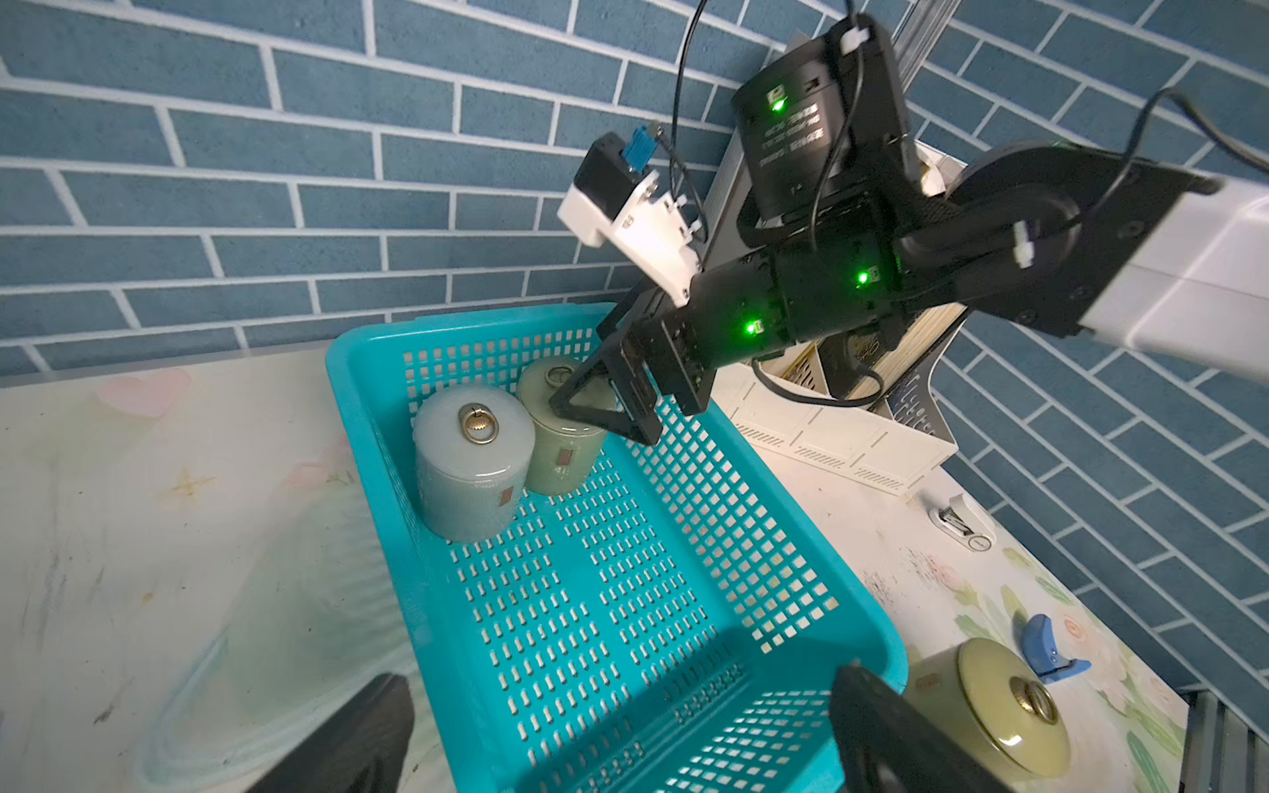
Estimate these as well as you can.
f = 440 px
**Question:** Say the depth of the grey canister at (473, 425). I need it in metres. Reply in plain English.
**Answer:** In camera coordinates, the grey canister at (473, 425) has a depth of 0.292 metres.

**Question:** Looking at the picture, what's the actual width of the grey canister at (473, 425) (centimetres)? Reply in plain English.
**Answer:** Side to side, the width of the grey canister at (473, 425) is about 7.0 centimetres.

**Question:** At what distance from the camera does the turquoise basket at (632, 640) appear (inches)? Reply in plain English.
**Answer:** Along the camera's viewing axis, the turquoise basket at (632, 640) is 13.3 inches out.

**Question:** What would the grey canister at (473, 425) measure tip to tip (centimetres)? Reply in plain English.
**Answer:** The length of the grey canister at (473, 425) is about 10.9 centimetres.

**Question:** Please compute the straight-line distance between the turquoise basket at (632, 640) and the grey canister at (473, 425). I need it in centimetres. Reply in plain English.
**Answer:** The actual distance between the turquoise basket at (632, 640) and the grey canister at (473, 425) is close to 19.1 centimetres.

